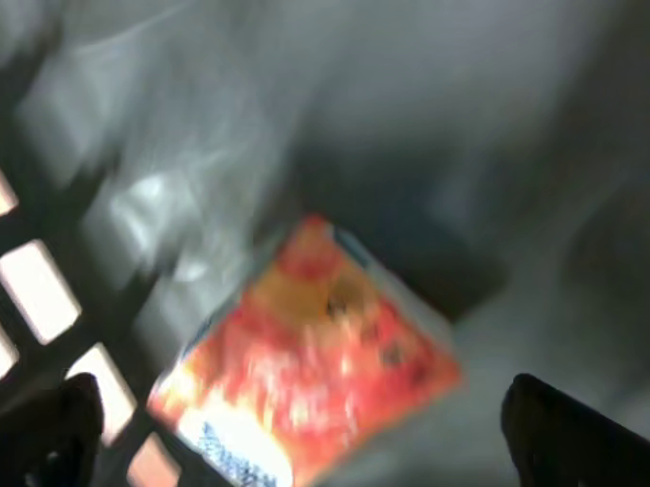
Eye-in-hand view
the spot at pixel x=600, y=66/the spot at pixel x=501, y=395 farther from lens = the spot at pixel x=501, y=395
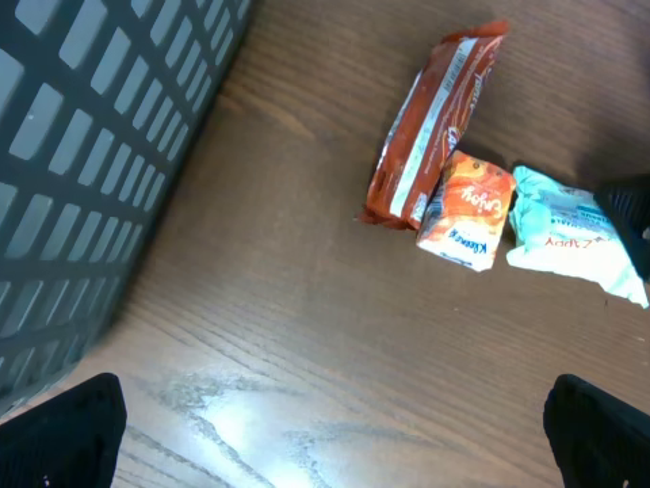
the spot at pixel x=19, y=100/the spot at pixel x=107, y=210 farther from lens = the spot at pixel x=107, y=210
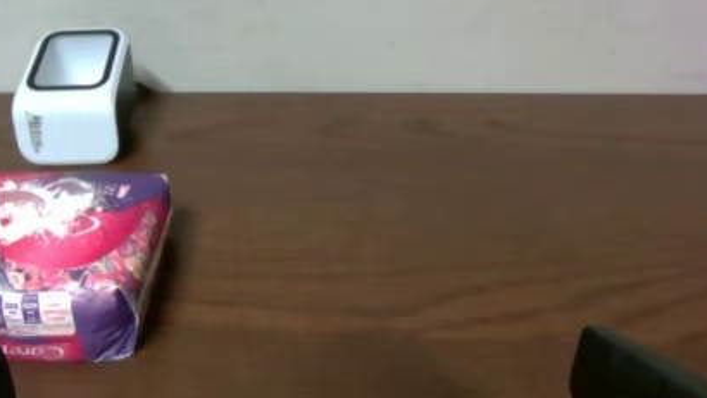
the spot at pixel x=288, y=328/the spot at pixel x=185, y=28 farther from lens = the spot at pixel x=185, y=28
